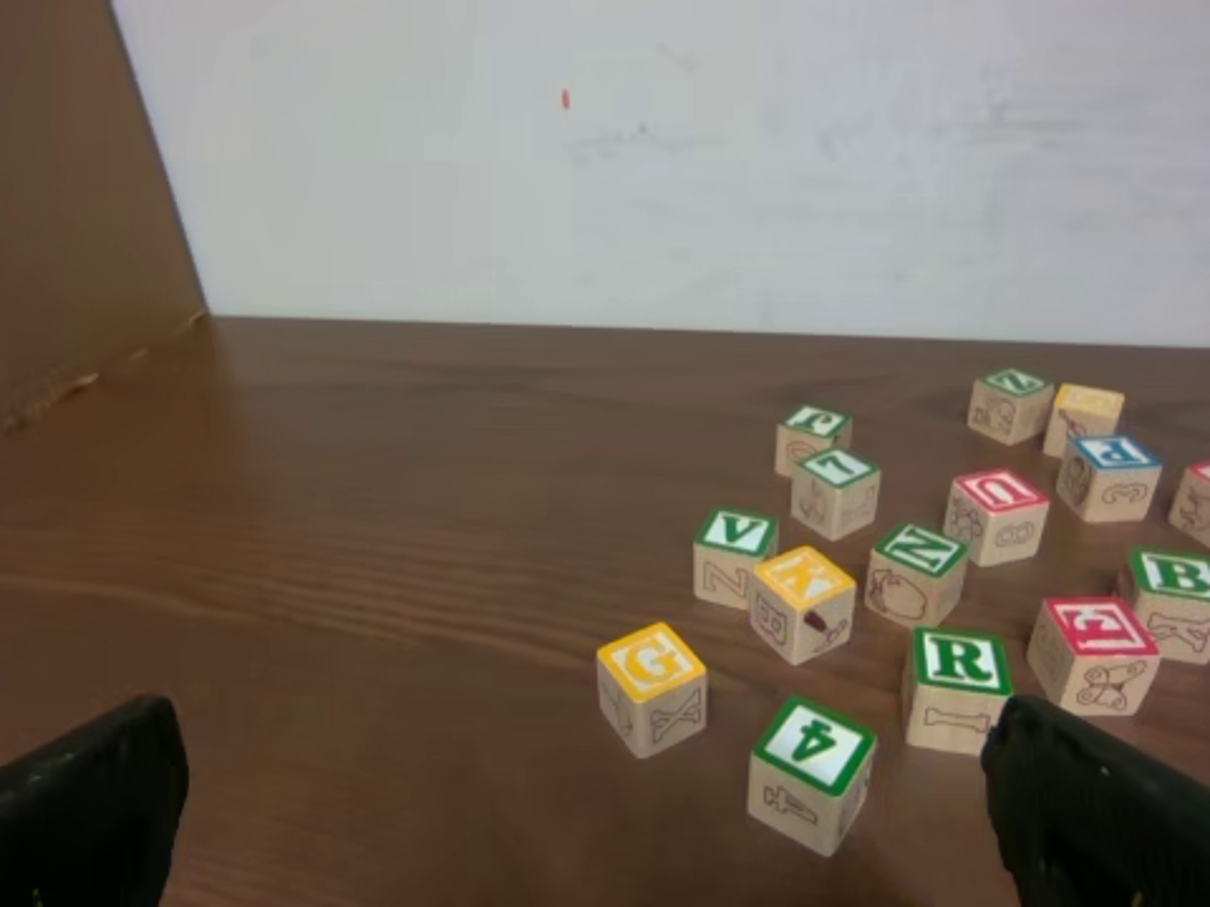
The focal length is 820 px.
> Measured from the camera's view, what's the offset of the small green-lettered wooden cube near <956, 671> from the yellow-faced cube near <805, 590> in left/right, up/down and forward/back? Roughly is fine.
right by 4 cm, down by 2 cm, back by 4 cm
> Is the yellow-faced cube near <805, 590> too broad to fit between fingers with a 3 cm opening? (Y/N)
Y
